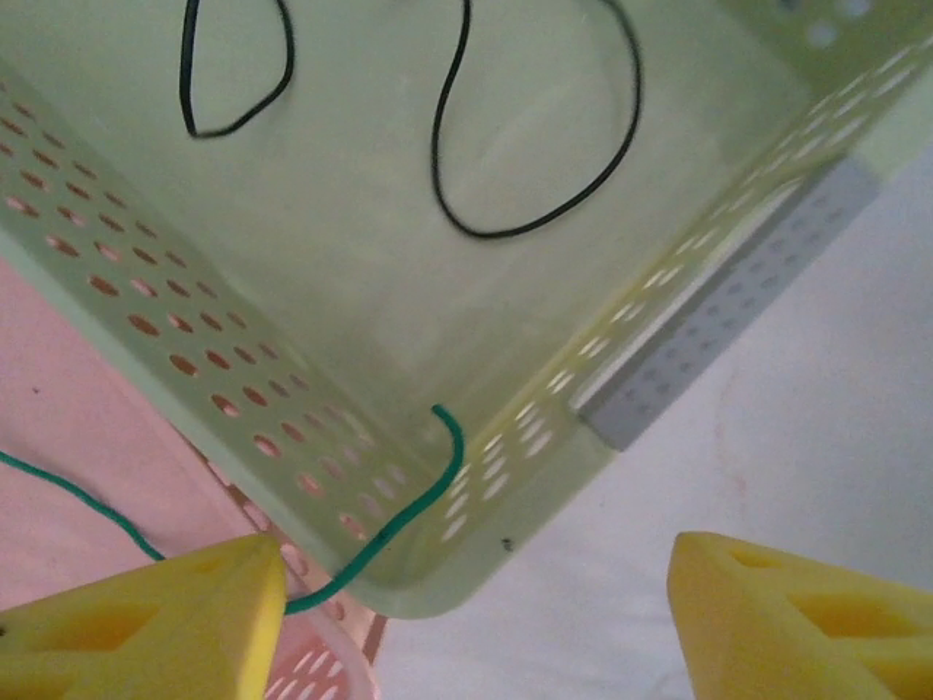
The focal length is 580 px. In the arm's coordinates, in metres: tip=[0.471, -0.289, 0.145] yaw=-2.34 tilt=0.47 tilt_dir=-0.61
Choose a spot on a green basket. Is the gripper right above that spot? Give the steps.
Green basket: at (438, 261)
Where the gripper would land: (489, 506)
Error right in the image ~ -0.022 m
Error up in the image ~ 0.068 m
Image right, in the arm's axes = (cos(yaw), sin(yaw)) = (cos(-2.34), sin(-2.34)) = (-0.696, -0.718)
Image up, in the arm's axes = (-sin(yaw), cos(yaw)) = (0.718, -0.696)
Move = error right * image right + error up * image up = -0.022 * (-0.696, -0.718) + 0.068 * (0.718, -0.696) = (0.064, -0.032) m
Target = tip + move = (0.471, -0.289) + (0.064, -0.032) = (0.535, -0.321) m
Length of the move = sqrt(0.064**2 + (-0.032)**2) = 0.072 m
Lined up (within 0.02 m)? 0.072 >= 0.02, so no
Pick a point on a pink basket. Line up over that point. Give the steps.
Pink basket: at (75, 394)
Where the gripper would land: (489, 506)
Error right in the image ~ -0.163 m
Error up in the image ~ 0.022 m
Image right, in the arm's axes = (cos(yaw), sin(yaw)) = (cos(-2.34), sin(-2.34)) = (-0.696, -0.718)
Image up, in the arm's axes = (-sin(yaw), cos(yaw)) = (0.718, -0.696)
Move = error right * image right + error up * image up = -0.163 * (-0.696, -0.718) + 0.022 * (0.718, -0.696) = (0.129, 0.102) m
Target = tip + move = (0.471, -0.289) + (0.129, 0.102) = (0.600, -0.187) m
Length of the move = sqrt(0.129**2 + 0.102**2) = 0.164 m
Already lined up (within 0.02 m)? 0.164 >= 0.02, so no
